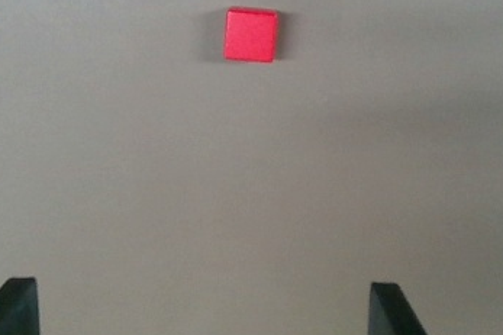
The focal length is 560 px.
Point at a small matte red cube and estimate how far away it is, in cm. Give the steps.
Pixel: (250, 26)
Edges: (248, 61), (253, 9)
Size in the image = √((253 - 248)² + (61 - 9)²) = 52 px
True size ≈ 5.2 cm
Distance from the camera = focal length · true size / size in the image = 560 · 5.2 / 52 = 56.0 cm
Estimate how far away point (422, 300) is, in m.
0.676
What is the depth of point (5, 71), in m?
0.638
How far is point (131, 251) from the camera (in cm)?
68.3
